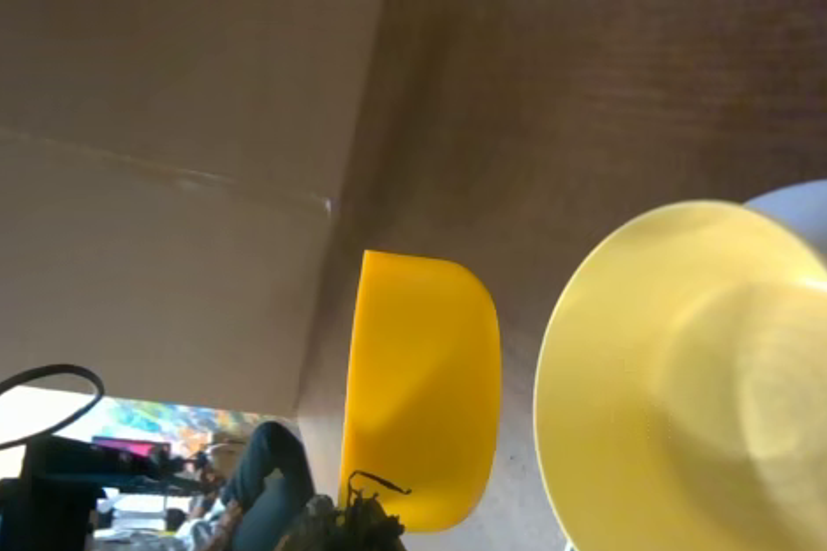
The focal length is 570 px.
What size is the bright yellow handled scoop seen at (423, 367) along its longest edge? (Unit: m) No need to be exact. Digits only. 0.06
